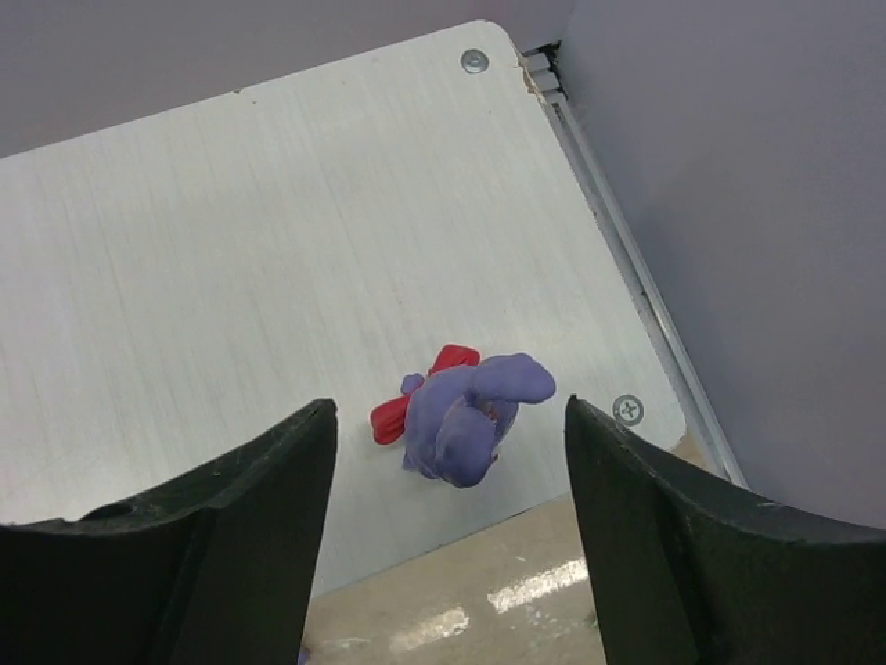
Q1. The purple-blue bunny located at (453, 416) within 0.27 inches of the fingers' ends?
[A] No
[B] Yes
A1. [A]

